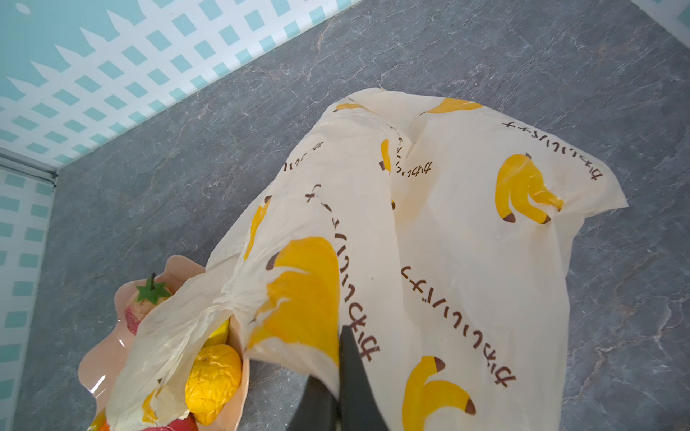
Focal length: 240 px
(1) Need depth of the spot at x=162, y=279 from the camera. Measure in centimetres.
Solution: Depth: 34.6 cm.
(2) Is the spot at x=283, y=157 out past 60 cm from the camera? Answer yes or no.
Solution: no
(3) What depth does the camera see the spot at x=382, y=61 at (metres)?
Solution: Maybe 0.412 m.
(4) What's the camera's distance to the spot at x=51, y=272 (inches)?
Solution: 19.4 in.
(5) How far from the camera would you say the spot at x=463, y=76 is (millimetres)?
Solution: Somewhere near 362 mm.
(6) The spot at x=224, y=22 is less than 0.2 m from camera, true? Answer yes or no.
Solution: no
